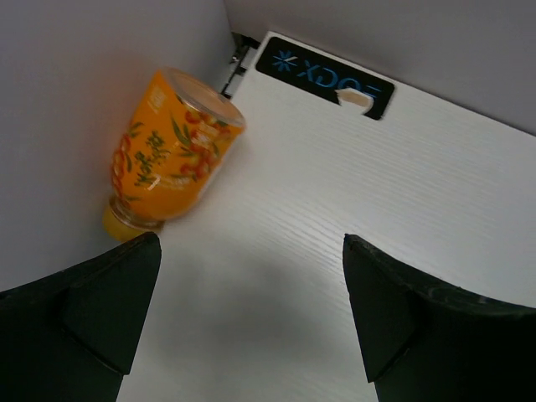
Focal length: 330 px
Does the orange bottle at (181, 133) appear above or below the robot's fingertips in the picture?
above

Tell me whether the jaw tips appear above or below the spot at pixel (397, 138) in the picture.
below

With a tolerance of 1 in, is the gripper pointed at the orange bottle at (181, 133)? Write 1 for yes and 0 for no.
0

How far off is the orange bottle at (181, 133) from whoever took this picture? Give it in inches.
7.2

